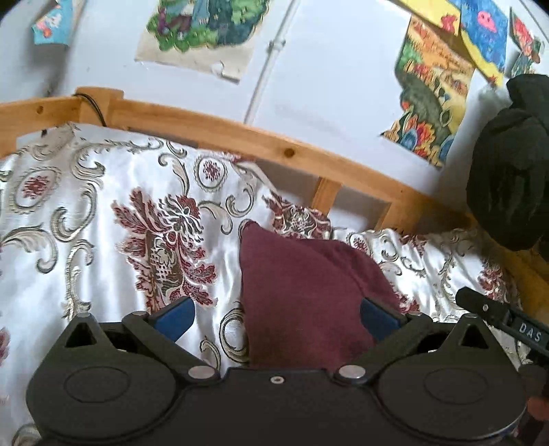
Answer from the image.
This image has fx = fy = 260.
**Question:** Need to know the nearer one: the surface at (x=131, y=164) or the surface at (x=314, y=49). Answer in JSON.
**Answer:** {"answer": "surface at (x=131, y=164)"}

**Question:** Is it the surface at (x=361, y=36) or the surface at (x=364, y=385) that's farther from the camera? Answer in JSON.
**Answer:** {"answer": "surface at (x=361, y=36)"}

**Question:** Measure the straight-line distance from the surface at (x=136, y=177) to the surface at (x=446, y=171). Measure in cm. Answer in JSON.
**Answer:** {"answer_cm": 76.8}

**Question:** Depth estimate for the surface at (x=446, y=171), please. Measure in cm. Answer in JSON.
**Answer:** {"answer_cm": 62.3}

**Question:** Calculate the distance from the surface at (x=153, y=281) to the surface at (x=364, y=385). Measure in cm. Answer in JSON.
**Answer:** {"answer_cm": 25.6}

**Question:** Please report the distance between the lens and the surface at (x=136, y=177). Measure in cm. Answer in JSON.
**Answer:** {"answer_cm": 29.5}

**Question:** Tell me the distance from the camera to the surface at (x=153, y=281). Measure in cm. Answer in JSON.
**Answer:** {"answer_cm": 25.7}

